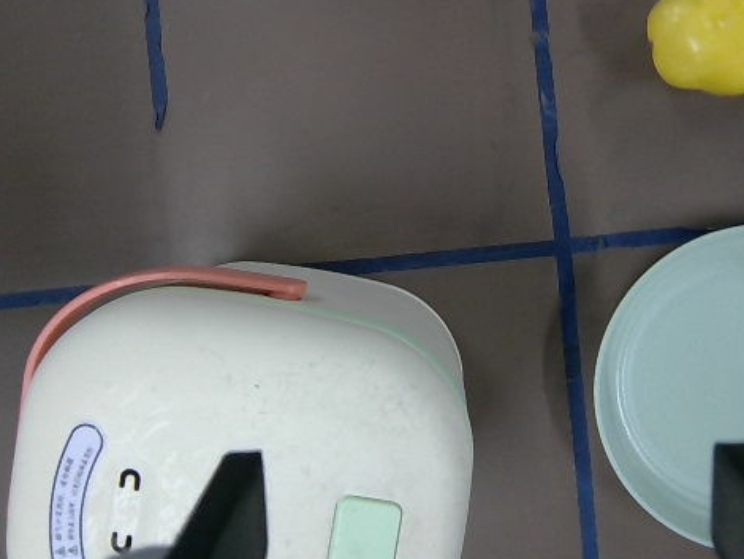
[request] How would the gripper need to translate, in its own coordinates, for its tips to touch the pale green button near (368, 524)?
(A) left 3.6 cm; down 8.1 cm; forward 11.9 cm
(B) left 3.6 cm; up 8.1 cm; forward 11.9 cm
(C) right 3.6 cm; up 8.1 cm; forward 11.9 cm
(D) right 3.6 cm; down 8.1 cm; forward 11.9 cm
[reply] A
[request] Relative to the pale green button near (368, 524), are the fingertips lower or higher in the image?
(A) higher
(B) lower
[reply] A
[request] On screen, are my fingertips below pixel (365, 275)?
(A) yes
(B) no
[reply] A
